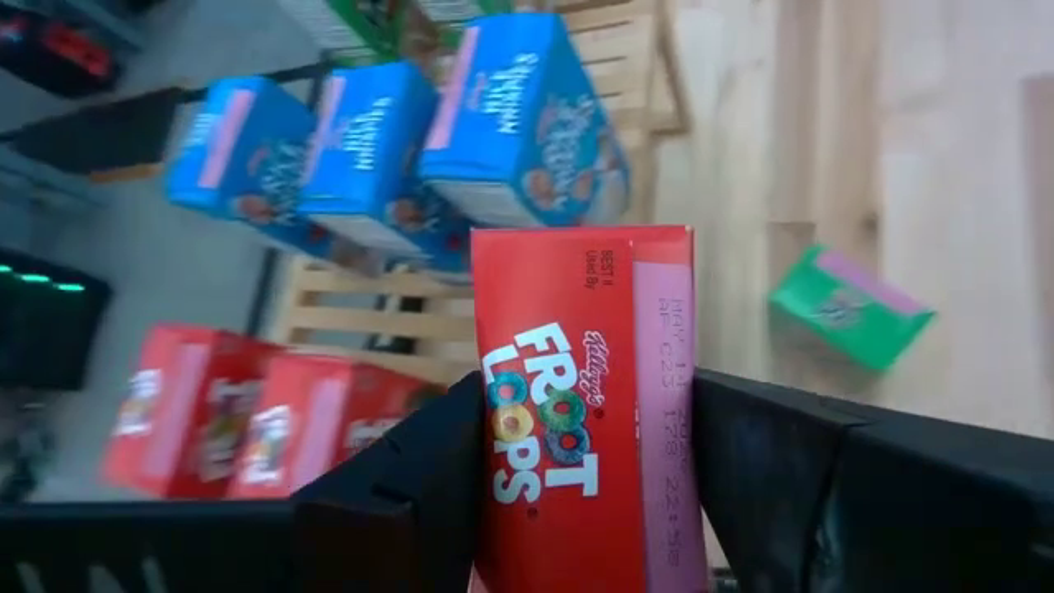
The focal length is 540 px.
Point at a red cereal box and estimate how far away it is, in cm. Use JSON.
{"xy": [203, 363], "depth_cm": 21.9}
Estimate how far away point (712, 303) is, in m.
0.481
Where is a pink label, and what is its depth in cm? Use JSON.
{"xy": [664, 323], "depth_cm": 9.3}
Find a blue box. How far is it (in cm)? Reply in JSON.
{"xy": [368, 198], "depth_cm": 21.2}
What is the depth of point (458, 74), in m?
0.206
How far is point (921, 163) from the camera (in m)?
0.445
